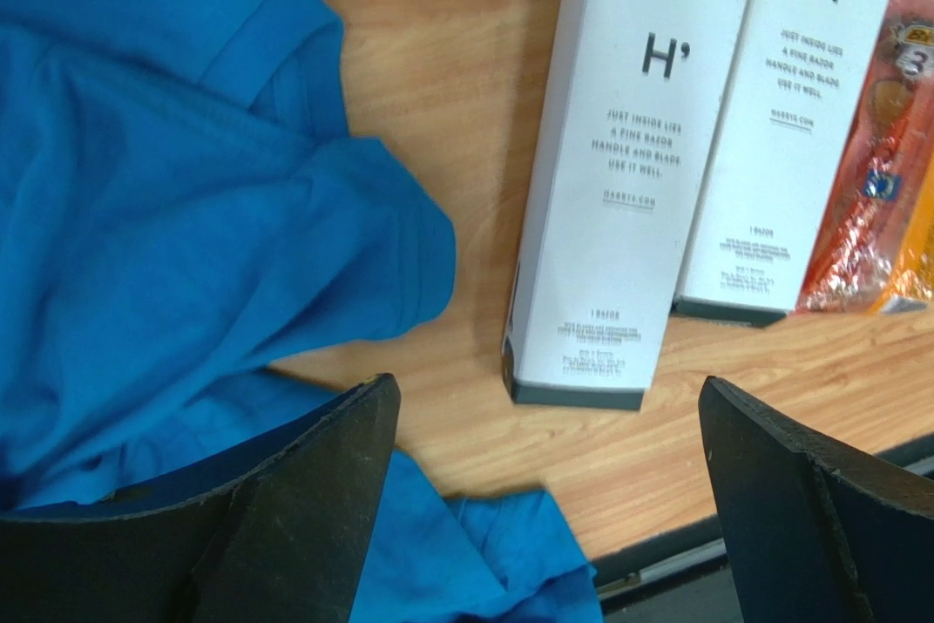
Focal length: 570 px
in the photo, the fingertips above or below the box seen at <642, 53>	below
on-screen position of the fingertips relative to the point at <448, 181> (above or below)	below
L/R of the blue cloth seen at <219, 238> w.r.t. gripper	left
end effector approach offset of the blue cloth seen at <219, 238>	49 mm
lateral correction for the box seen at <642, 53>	right
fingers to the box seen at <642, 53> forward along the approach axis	104 mm
